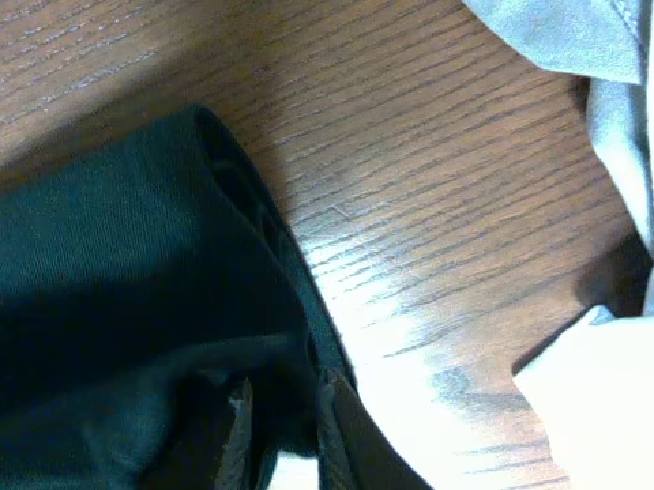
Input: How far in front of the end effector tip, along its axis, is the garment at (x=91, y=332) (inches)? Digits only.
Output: 2.2
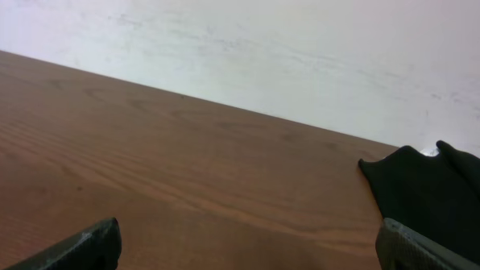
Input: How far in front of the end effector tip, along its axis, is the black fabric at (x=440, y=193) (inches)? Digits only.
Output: 9.9
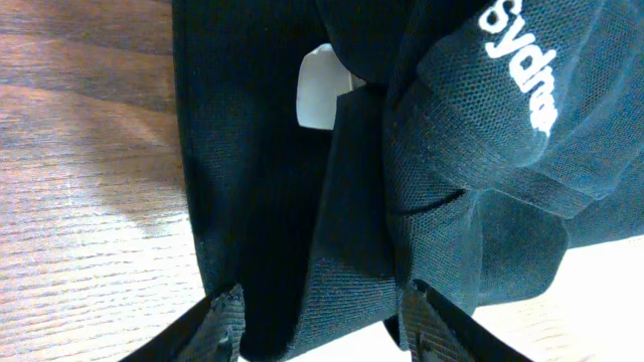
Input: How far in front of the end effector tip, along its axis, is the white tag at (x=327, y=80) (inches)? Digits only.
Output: 1.7
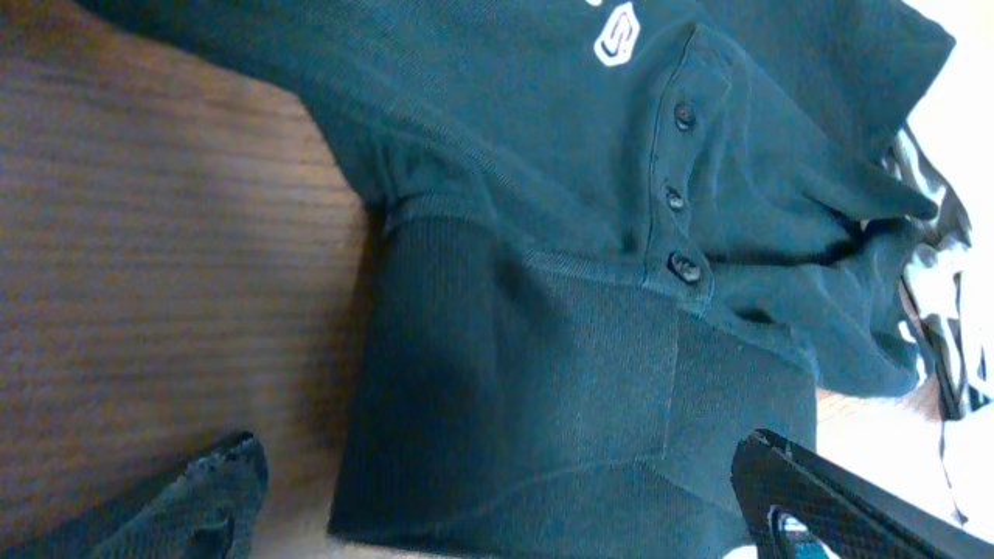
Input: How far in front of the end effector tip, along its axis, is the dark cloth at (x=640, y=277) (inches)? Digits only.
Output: 2.8
